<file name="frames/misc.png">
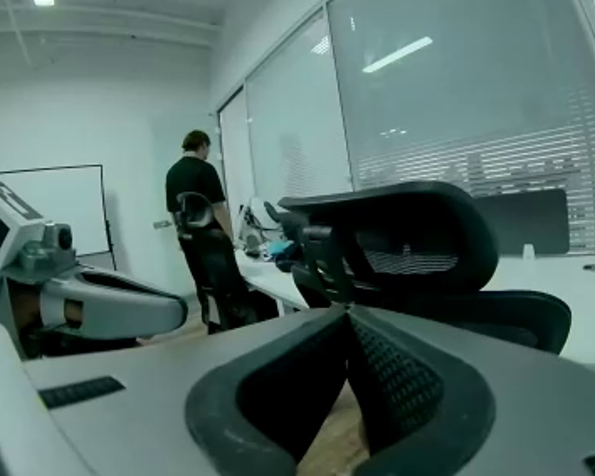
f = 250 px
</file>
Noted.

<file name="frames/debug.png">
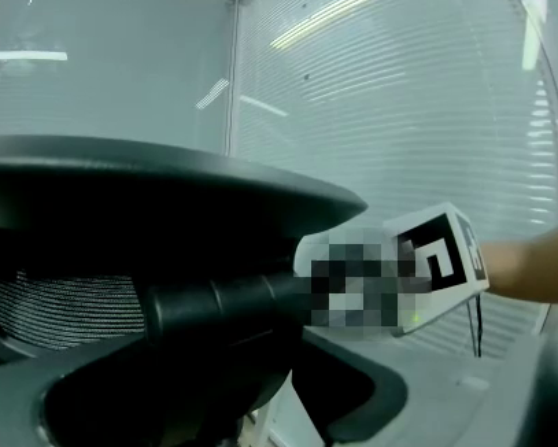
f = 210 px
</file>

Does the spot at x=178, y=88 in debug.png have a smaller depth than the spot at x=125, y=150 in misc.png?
Yes.
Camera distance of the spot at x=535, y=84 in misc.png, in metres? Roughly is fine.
0.5 metres.
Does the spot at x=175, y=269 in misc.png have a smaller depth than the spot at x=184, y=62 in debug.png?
No.
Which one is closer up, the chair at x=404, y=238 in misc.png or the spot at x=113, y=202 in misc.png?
The chair at x=404, y=238 in misc.png.
